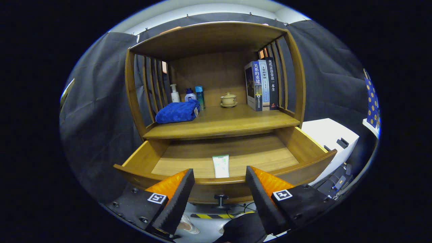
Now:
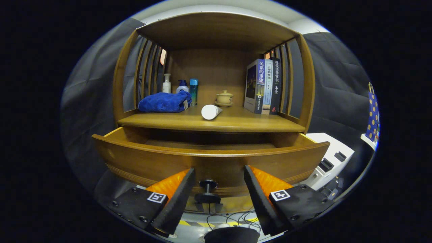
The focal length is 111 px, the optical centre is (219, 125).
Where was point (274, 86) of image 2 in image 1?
[270, 84]
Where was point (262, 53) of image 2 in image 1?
[256, 50]
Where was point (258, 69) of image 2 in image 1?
[254, 71]
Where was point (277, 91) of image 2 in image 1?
[274, 88]
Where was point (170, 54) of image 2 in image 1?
[170, 65]
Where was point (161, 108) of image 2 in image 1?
[176, 119]
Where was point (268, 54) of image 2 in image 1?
[261, 51]
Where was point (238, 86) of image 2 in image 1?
[240, 86]
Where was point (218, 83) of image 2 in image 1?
[221, 86]
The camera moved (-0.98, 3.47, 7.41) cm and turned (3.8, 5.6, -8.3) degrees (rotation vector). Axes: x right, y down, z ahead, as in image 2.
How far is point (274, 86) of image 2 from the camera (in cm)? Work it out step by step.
Same point in image 1: (270, 84)
Lens distortion: too large to triangulate
Depth by eye ~ 37.5 cm
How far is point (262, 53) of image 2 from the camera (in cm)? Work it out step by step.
Same point in image 1: (256, 50)
Lens distortion: too large to triangulate
Depth by eye ~ 48.8 cm
